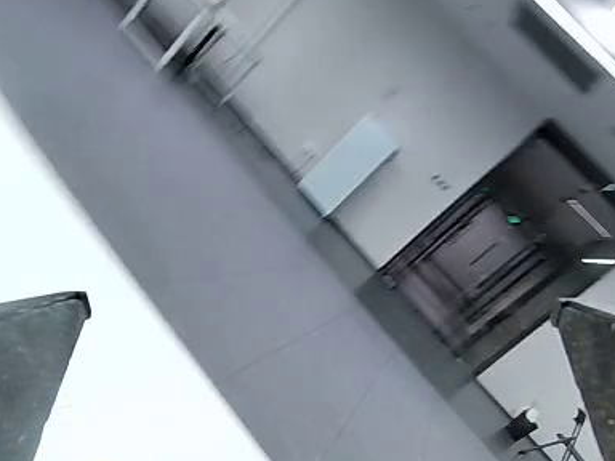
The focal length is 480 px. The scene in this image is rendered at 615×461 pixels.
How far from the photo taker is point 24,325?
75mm

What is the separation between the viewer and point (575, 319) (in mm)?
84

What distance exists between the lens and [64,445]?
0.964ft

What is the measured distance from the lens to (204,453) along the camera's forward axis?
1.211 feet

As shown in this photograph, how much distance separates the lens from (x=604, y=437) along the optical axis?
74mm

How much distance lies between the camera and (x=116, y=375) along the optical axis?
1.205ft
